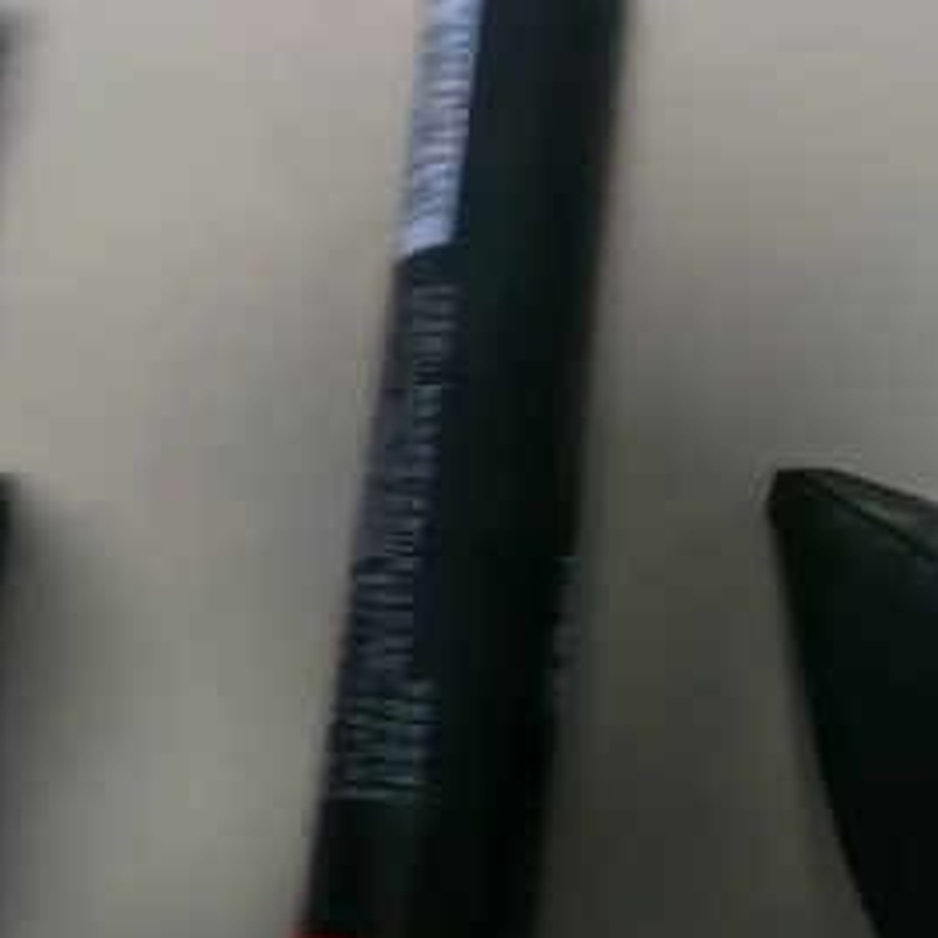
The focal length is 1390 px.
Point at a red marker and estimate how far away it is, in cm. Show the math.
Location: (463, 407)
Opposite edges: (366, 482), (579, 501)
Span in pixels = √((579 − 366)² + (501 − 482)²) = 214 px
True span ≈ 1.7 cm
Depth = focal length × true span ÷ span in pixels = 1390 × 1.7 ÷ 214 = 11.0 cm
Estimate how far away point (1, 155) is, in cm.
13.0
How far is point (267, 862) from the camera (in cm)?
11.2
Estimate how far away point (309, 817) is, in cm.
11.3
